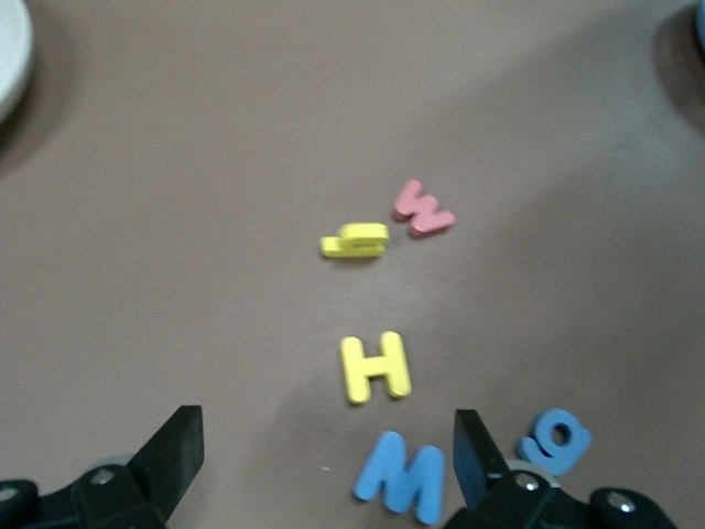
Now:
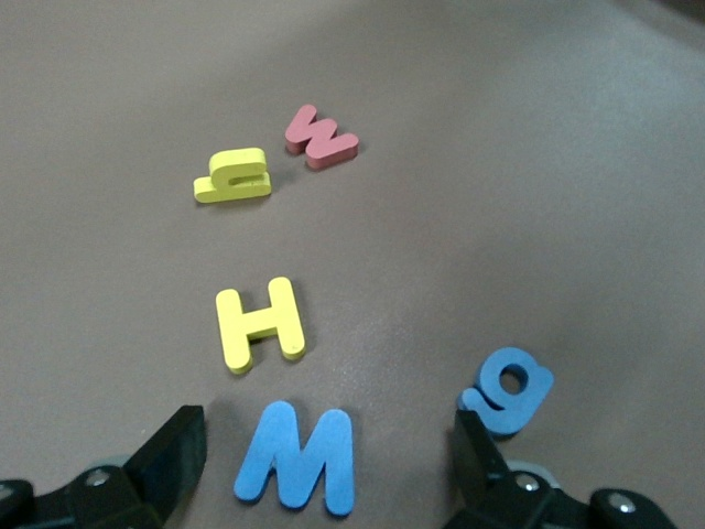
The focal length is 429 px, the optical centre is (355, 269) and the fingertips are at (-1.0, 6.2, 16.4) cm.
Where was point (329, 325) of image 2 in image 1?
[427, 374]
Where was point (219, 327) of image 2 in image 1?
[344, 366]
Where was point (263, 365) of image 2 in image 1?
[376, 399]
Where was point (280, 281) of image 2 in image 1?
[391, 335]
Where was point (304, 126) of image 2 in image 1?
[411, 199]
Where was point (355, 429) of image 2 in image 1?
[445, 460]
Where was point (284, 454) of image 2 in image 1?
[392, 471]
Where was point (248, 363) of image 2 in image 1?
[366, 398]
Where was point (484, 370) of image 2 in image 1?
[539, 424]
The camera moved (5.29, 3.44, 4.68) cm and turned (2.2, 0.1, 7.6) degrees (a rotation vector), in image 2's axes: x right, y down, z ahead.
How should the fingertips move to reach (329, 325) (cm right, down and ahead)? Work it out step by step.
Match in image 1: (427, 374)
Lens distortion: small
Corrected for the turn = (427, 374) rotated by (-2.2, -0.1, -7.6) degrees = (441, 381)
Shift in x = 441 - 329 = 112 px
Pixels from centre = 441 - 355 = 86 px
Depth = (focal length * move right - pixels from centre * move ahead) / shift = (429 * 5.29 - 86 * 4.68) / 112 = (2269.41 - 402.48) / 112 = 1866.93 / 112 = 16.7 cm
Right of the camera = (x - centre x) * depth / focal length = (329 - 355) * 16.7 / 429 = -1.0 cm
Down from the camera = (y - centre y) * depth / focal length = (325 - 269) * 16.7 / 429 = 2.2 cm
From the fingertips = (right, down, depth) - fingertips = (-1.0, 2.2, 16.7) - (-1.0, 6.2, 16.4) = (0.0, -4.0, 0.3) cm
Would closing now pinch that exact spot? no
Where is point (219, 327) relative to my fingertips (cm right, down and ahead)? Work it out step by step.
Match in image 1: (344, 366)
Lens distortion: small
Corrected for the turn = (344, 366) rotated by (-2.2, -0.1, -7.6) degrees = (357, 384)
Shift in x = 357 - 219 = 138 px
Pixels from centre = 357 - 355 = 2 px
Depth = (focal length * move right - pixels from centre * move ahead) / shift = (429 * 5.29 - 2 * 4.68) / 138 = (2269.41 - 9.36) / 138 = 2260.05 / 138 = 16.4 cm
Right of the camera = (x - centre x) * depth / focal length = (219 - 355) * 16.4 / 429 = -5.2 cm
Down from the camera = (y - centre y) * depth / focal length = (327 - 269) * 16.4 / 429 = 2.2 cm
From the fingertips = (right, down, depth) - fingertips = (-5.2, 2.2, 16.4) - (-1.0, 6.2, 16.4) = (-4.2, -4.0, 0.0) cm
Would closing now pinch that exact spot? no
